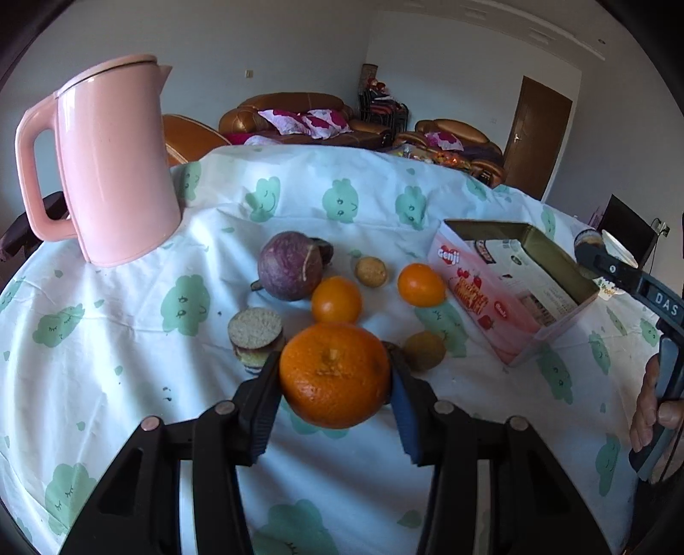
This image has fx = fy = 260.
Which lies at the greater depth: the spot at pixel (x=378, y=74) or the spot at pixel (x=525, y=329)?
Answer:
The spot at pixel (x=378, y=74), by depth.
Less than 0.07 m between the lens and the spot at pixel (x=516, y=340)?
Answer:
No.
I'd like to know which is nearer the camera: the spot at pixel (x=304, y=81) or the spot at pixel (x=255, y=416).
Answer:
I'd say the spot at pixel (x=255, y=416).
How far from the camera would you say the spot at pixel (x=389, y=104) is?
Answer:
About 3.1 m.
